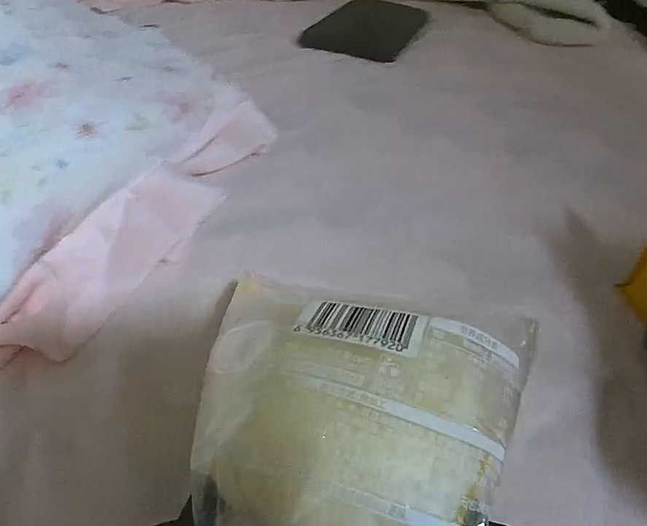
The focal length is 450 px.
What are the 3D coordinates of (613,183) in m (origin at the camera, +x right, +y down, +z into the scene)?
(0.190, -0.064, 0.255)

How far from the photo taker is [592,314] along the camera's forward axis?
7.08 inches

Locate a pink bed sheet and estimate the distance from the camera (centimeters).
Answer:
(411,167), 24.1 centimeters

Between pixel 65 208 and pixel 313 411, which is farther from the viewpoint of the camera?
pixel 65 208

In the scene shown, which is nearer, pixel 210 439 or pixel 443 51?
pixel 210 439

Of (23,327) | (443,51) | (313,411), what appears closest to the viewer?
(313,411)

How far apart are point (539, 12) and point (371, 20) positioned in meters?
0.240

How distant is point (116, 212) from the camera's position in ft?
0.624

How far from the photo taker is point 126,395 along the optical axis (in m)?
0.146

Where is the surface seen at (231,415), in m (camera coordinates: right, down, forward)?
(-0.021, 0.033, 0.094)

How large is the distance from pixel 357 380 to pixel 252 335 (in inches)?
1.24

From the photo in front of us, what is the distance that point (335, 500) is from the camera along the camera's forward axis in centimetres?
7.5

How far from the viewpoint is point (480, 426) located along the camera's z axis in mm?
82

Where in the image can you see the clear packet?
[368,423]

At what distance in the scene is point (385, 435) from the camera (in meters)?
0.080

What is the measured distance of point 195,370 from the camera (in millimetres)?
155

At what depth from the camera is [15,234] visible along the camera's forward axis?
158mm

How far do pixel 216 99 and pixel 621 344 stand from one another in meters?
0.253

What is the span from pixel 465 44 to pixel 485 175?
0.769 ft
